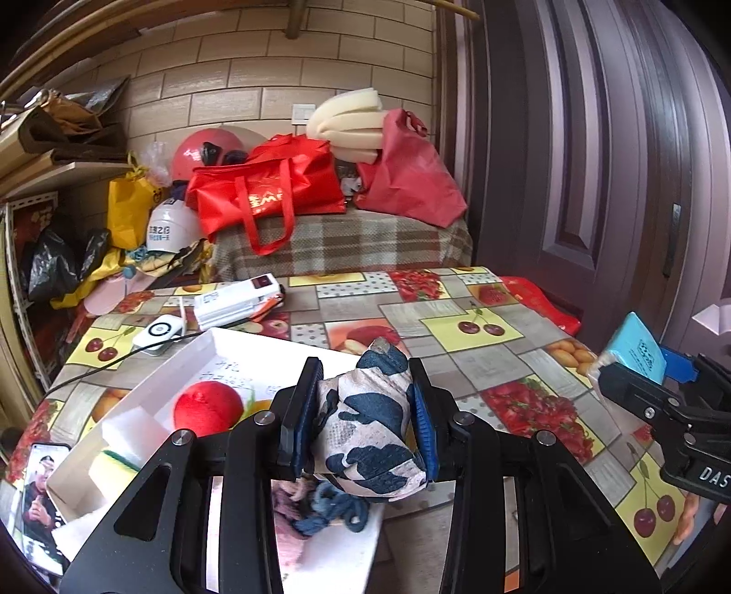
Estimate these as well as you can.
What's the camera's distance to the point at [463, 384], in centimetres? Answer in a sentence.

The camera's distance to the point at [463, 384] comes out to 32 cm.

Where in the image do you see a white box, and how far from the camera (in centimetres)?

[206, 361], 32 cm

Compare the depth of the white-and-navy patterned fabric pouch and the point at [447, 383]; which is closer to the camera? Answer in a sentence.

Comparing how far the white-and-navy patterned fabric pouch and the point at [447, 383] are from the camera, the nearer is the white-and-navy patterned fabric pouch.

Please report the distance between the lens and the red ball. Report lengths in centimetres. Answer in a sentence.

The red ball sits 18 cm from the camera.

How far is the point at [356, 238] located from the point at [286, 267], in centimetres? Answer in a sentence.

Measured in 3D, the distance from the point at [356, 238] to the point at [286, 267] is 20 cm.

